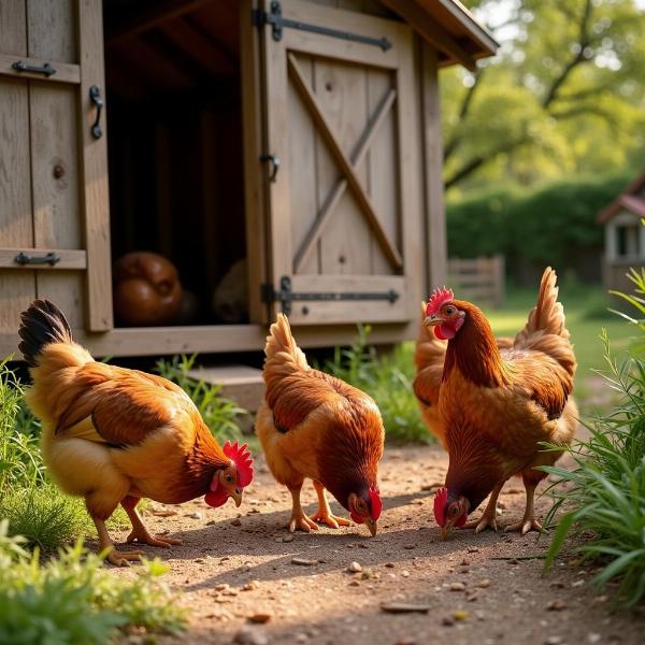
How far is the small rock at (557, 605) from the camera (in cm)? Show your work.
Edges: (546, 606), (566, 606)
Real span: about 7.2 cm
Span in the image = 566 - 546 = 20 px
Focal length: about 820 px
Depth = focal length * real span / span in the image = 820 * 7.2 / 20 = 295.2 cm
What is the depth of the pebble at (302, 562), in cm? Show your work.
Edges: (291, 560), (317, 563)
Real span: about 11.8 cm
Span in the image = sqrt((317 - 291)^2 + (563 - 560)^2) = 26 px
Depth = focal length * real span / span in the image = 820 * 11.8 / 26 = 372.2 cm
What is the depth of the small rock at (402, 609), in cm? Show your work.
Edges: (380, 608), (430, 608)
Real span: about 18.1 cm
Span in the image = 430 - 380 = 50 px
Depth = focal length * real span / span in the image = 820 * 18.1 / 50 = 296.8 cm
